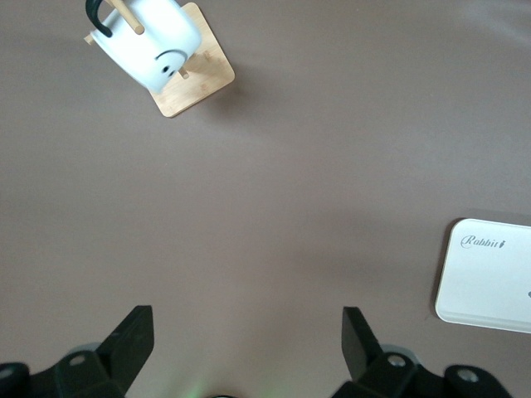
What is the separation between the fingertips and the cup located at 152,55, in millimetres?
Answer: I estimate 296mm.
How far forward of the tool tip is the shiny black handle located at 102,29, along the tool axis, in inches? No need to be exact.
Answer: Approx. 7in.
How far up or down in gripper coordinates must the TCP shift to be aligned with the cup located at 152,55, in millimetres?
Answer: It's 200mm up.
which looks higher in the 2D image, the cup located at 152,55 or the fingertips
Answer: The cup located at 152,55 is higher in the 2D image.
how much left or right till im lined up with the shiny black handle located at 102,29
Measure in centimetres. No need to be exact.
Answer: Roughly 15cm left.
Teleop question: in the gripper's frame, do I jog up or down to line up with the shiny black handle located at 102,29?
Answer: Shift up.
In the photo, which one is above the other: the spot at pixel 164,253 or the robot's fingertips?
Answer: In the photo, the spot at pixel 164,253 is above the robot's fingertips.
